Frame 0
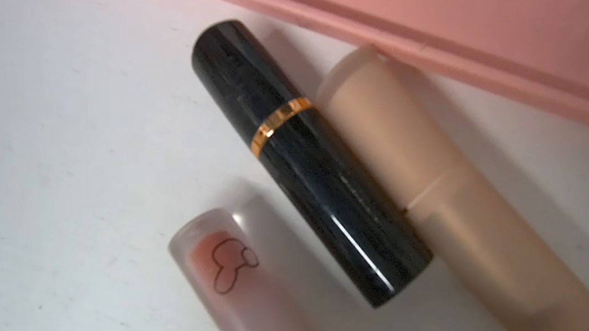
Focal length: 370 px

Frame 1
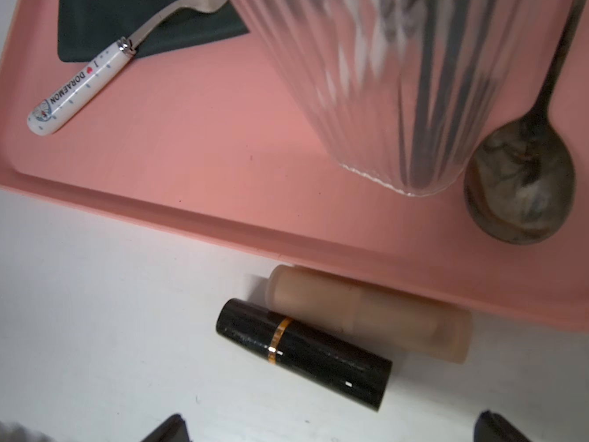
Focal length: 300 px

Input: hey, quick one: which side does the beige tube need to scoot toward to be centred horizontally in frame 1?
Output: left
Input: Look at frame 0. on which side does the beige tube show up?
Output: right
